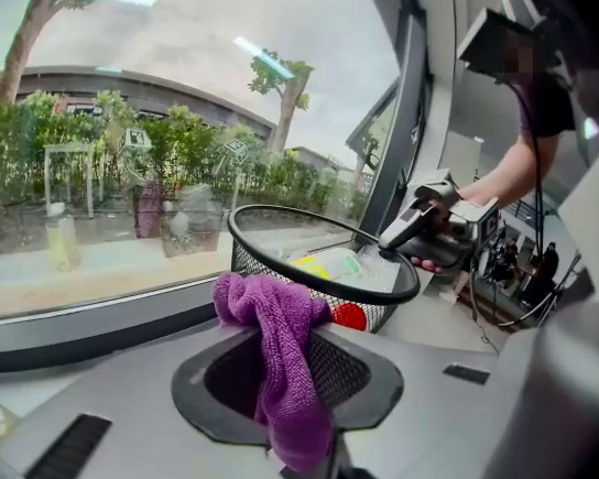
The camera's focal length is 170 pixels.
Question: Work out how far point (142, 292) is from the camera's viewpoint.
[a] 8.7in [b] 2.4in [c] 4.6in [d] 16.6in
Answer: a

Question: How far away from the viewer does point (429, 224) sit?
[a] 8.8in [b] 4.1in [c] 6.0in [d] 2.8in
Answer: a

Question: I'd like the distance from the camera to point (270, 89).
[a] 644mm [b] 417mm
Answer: b

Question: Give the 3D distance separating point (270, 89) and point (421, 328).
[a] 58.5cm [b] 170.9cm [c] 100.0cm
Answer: b

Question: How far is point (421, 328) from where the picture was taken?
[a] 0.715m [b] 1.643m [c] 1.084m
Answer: c

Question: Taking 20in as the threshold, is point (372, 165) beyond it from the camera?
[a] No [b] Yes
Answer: b

